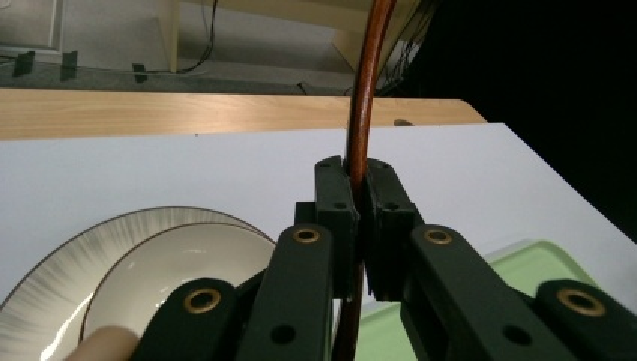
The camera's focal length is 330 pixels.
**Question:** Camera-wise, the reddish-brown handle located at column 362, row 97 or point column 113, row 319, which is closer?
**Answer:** The reddish-brown handle located at column 362, row 97 is in front.

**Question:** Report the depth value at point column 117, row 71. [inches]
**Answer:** 54.2 in from the camera.

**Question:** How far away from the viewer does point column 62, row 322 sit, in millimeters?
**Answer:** 198 mm.

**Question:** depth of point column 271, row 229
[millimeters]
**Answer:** Depth: 303 mm.

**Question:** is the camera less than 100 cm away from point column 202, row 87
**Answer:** no

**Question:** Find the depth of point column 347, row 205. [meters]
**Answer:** 0.081 m or so.

